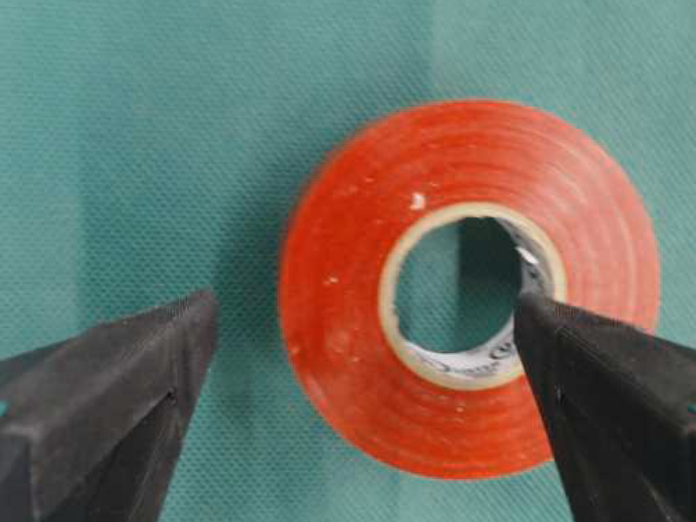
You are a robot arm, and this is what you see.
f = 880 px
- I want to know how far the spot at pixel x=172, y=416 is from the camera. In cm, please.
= 14.3
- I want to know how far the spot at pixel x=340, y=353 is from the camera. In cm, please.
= 16.1
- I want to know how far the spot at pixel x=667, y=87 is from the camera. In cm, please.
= 18.6
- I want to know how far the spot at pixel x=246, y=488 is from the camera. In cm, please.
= 18.7
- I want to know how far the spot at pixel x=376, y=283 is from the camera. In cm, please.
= 16.1
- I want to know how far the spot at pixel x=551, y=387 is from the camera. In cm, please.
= 15.1
